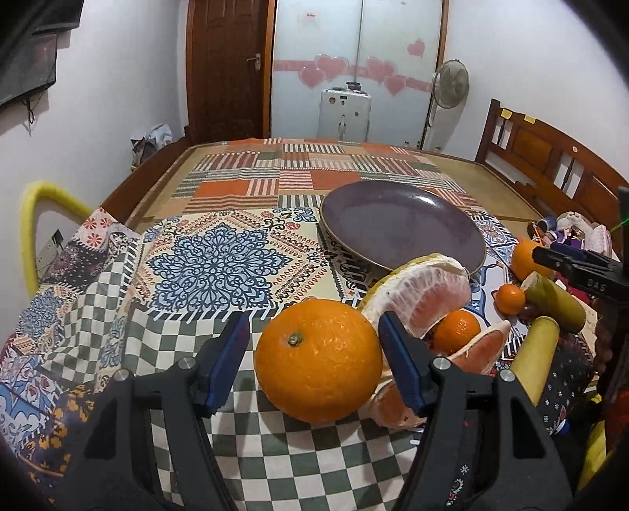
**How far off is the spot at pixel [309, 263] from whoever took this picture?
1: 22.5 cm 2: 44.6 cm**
1

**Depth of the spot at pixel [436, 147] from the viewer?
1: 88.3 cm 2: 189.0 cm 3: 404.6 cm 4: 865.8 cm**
2

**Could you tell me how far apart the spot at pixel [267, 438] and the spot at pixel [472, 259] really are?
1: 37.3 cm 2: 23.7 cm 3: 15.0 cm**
2

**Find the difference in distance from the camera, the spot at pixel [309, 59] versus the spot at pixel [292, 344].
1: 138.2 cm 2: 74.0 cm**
1

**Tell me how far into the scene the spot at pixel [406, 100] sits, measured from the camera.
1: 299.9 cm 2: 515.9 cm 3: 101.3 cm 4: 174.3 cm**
4

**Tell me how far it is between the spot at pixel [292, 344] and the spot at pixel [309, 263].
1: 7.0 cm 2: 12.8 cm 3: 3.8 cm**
2

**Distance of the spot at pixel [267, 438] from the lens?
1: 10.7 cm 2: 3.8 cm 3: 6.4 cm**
1

